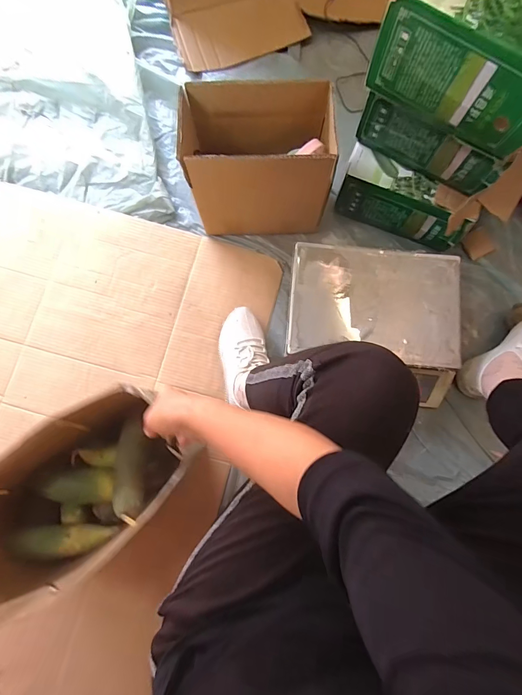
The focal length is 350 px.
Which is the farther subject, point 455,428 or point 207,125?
point 455,428

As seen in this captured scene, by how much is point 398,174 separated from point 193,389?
0.610 metres

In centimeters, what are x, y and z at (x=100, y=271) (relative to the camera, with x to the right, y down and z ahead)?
(-36.2, -17.3, 79.9)

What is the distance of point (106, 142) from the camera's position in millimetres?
855

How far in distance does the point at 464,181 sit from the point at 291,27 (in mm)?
662

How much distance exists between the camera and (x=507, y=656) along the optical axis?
5.81 inches

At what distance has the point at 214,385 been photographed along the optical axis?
0.766m

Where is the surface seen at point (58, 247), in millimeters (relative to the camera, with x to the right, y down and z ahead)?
(-466, -230, 813)

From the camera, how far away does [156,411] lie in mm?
419

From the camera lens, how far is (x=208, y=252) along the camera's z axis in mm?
812

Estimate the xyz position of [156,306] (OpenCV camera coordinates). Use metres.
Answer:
(-0.237, -0.094, 0.801)

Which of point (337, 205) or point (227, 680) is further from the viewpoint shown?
point (337, 205)

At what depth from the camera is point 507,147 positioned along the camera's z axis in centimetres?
52.4

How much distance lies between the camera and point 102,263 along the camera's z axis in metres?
0.800

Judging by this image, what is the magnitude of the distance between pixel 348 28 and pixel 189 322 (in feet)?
2.807

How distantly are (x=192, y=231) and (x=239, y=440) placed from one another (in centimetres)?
64.6

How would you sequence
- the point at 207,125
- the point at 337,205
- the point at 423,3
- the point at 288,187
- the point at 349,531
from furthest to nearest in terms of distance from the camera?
the point at 337,205 → the point at 288,187 → the point at 207,125 → the point at 423,3 → the point at 349,531

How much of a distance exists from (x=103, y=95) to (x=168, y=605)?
40.47 inches

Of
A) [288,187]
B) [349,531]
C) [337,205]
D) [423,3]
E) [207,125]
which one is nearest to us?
[349,531]

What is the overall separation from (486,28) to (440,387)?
559 millimetres

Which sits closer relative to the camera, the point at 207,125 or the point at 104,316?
the point at 207,125

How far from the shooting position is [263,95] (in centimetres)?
61.9

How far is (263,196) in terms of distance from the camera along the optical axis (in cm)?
75.6
